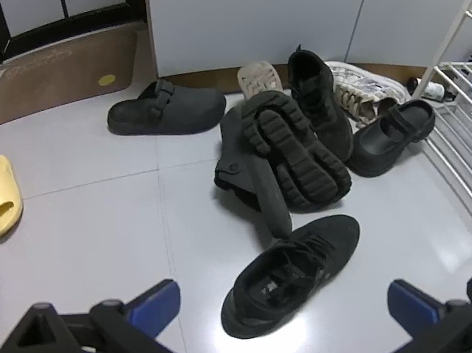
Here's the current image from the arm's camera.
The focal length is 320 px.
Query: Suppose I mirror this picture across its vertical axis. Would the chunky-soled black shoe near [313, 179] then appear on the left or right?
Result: Left.
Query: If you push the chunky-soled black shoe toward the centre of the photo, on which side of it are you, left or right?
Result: Right.
